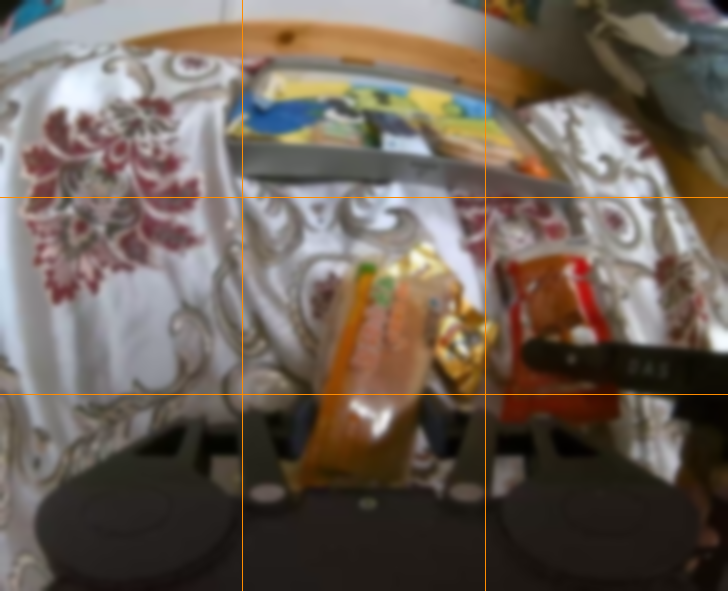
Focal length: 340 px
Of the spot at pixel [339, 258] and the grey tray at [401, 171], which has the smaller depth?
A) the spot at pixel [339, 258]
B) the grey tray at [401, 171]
A) the spot at pixel [339, 258]
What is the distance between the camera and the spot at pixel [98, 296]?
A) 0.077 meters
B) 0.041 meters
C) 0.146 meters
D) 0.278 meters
C) 0.146 meters
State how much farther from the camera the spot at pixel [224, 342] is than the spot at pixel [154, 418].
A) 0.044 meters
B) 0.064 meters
A) 0.044 meters
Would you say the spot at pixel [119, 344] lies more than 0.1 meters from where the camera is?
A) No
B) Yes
B) Yes
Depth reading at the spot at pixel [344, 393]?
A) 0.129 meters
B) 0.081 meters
A) 0.129 meters
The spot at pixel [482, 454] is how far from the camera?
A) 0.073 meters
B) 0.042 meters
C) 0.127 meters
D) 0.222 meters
A) 0.073 meters
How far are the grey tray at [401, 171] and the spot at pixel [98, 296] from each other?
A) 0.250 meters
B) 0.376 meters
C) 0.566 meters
A) 0.250 meters
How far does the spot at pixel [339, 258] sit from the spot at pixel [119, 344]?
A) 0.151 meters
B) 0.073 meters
A) 0.151 meters
